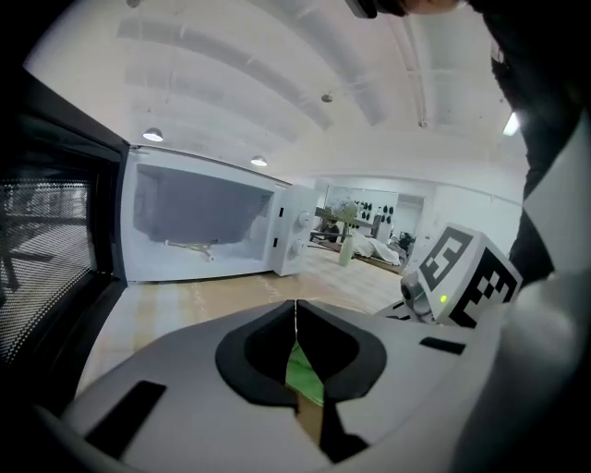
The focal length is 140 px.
**Question:** Of the spot at pixel (x=330, y=138) and the white microwave seen at (x=203, y=225), which one is farther from the camera?
**Answer:** the spot at pixel (x=330, y=138)

**Question:** What depth would a depth sensor at the camera report for the spot at pixel (x=295, y=134)?
**Answer:** 12.3 feet

**Question:** Calculate the distance from the spot at pixel (x=366, y=133) to the white microwave seen at (x=203, y=225).
**Answer:** 12.8 feet

**Question:** What's the length of the vector from the spot at pixel (x=383, y=155) to the spot at pixel (x=330, y=138)?
**Answer:** 5.1 feet

**Question:** Tell me the distance from the camera to the spot at pixel (x=383, y=155).
**Answer:** 8.3 feet

**Question:** Work out how far the spot at pixel (x=366, y=133) is from the camera's viewpoint.
**Answer:** 8.9 feet

**Question:** The spot at pixel (x=288, y=153) or the spot at pixel (x=393, y=135): which one is nearer the camera?
**Answer:** the spot at pixel (x=393, y=135)

